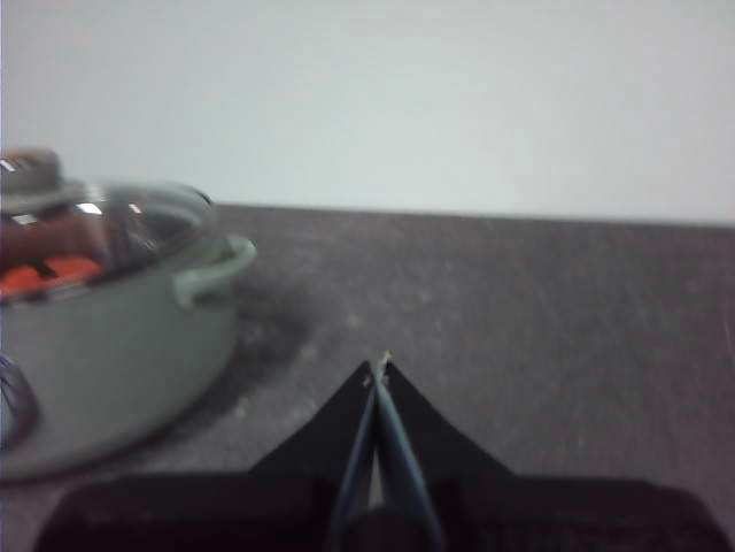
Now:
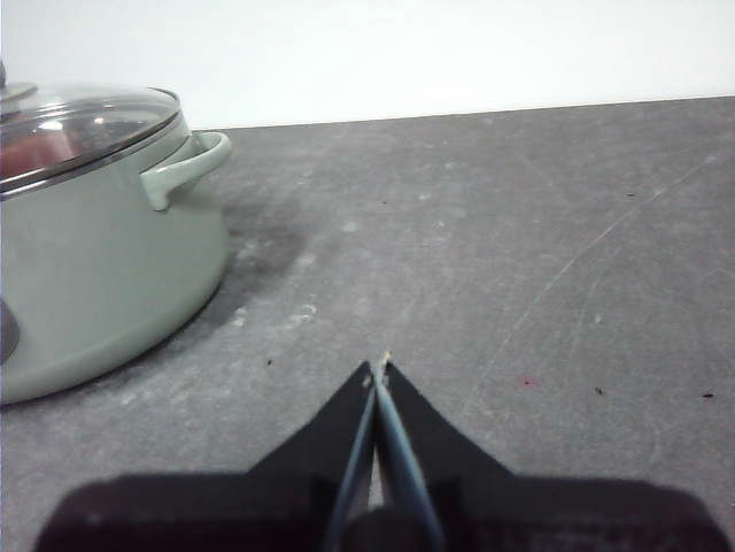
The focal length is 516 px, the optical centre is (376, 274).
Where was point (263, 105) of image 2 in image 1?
[279, 187]
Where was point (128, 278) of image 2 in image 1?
[146, 370]
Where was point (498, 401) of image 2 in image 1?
hidden
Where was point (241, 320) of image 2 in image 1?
[243, 410]
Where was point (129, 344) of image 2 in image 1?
[137, 431]
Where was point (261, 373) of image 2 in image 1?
hidden
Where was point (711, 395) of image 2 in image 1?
hidden
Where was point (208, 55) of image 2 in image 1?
[233, 139]
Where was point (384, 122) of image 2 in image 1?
[391, 214]
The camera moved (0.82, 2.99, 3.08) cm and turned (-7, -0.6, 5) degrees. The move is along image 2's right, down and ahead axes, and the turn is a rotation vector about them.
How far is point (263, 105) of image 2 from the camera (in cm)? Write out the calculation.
Match in image 1: (279, 187)
Lens distortion: small
Without the rotation = (279, 187) rotated by (7, 0.6, -5) degrees = (272, 130)
Shift in y = 130 − 105 = 25 px
Pixels from centre = 130 − 274 = -144 px
Depth = (focal length × move down − pixels from centre × move ahead) / shift = (516 × 2.99 − (-144) × 3.08) / 25 = (1542.84 − (-443.52)) / 25 = 1986.36 / 25 = 79.5 cm
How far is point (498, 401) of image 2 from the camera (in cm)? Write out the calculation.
Match in image 1: hidden, so can't triangulate
Estimated depth ≈ 28.1 cm
